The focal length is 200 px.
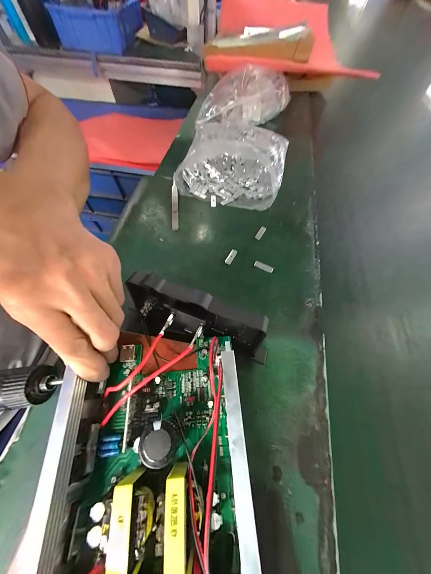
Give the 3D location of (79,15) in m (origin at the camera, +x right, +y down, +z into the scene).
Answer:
(-0.373, -0.745, 0.547)

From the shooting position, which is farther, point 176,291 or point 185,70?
point 185,70

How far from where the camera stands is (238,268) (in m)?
0.269

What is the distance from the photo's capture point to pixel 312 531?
15.2 centimetres

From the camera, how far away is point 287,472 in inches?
6.66

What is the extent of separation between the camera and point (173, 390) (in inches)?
6.97

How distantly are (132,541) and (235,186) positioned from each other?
1.296 feet

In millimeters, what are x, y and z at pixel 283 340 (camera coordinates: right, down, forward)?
(74, 59, 220)

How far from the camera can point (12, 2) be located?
56.0 centimetres

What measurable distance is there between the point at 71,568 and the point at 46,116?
1.363 ft

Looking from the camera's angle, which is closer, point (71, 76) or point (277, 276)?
point (277, 276)

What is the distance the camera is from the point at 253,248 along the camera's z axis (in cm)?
28.3

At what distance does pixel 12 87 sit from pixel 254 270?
317mm

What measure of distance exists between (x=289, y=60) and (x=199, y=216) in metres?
0.385

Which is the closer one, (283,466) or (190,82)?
(283,466)

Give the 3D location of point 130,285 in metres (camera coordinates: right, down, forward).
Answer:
(-0.078, -0.001, 0.184)

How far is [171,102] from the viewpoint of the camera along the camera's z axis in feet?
2.432

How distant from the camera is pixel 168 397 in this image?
0.174 meters

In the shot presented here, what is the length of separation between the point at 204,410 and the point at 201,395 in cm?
1.2

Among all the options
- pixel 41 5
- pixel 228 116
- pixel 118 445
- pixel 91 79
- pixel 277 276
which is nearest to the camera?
pixel 118 445

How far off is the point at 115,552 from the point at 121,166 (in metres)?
0.741

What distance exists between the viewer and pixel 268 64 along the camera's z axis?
0.383 metres

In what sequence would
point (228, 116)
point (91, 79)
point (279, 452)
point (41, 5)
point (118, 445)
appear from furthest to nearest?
point (91, 79) > point (41, 5) > point (228, 116) > point (279, 452) > point (118, 445)
